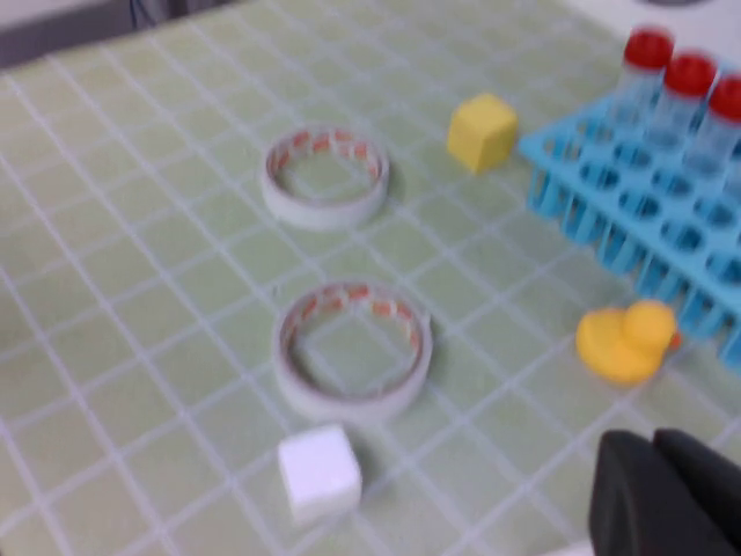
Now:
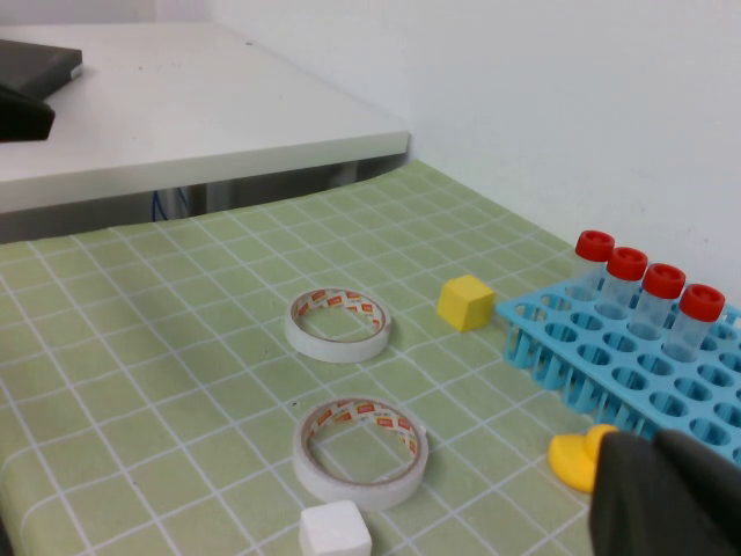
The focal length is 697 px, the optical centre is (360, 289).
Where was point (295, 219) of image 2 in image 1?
[272, 25]
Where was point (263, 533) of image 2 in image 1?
[239, 462]
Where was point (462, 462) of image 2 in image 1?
[473, 353]
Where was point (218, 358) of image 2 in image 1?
[182, 234]
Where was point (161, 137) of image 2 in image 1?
out of view
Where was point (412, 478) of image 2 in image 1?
[412, 384]
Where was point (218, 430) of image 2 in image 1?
[185, 331]
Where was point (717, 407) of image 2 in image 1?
out of view
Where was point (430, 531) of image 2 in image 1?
[433, 446]
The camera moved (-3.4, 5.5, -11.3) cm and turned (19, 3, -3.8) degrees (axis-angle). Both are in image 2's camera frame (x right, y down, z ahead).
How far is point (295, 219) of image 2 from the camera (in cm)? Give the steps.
In image 1: (272, 25)
Lens distortion: small
Corrected for the turn = (272, 25) rotated by (-19, -3, 3.8) degrees = (251, 261)
Parallax in x = 251 − 295 = -44 px
Pixels from centre = 251 − 360 = -109 px
Depth = (focal length × move right − pixels from centre × move ahead) ÷ parallax = (697 × (-3.4) − (-109) × (-11.3)) ÷ (-44) = (-2369.8 − 1231.7) ÷ (-44) = -3601.5 ÷ (-44) = 81.9 cm
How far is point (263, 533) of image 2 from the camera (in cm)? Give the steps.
In image 1: (239, 462)
Lens distortion: small
Corrected for the turn = (239, 462) rotated by (-19, -3, 3.8) degrees = (157, 733)
Parallax in y = 733 − 533 = 200 px
Pixels from centre = 733 − 289 = 444 px
Depth = (focal length × move down − pixels from centre × move ahead) ÷ parallax = (697 × 5.5 − 444 × (-11.3)) ÷ 200 = (3833.5 − (-5017.2)) ÷ 200 = 8850.7 ÷ 200 = 44.3 cm
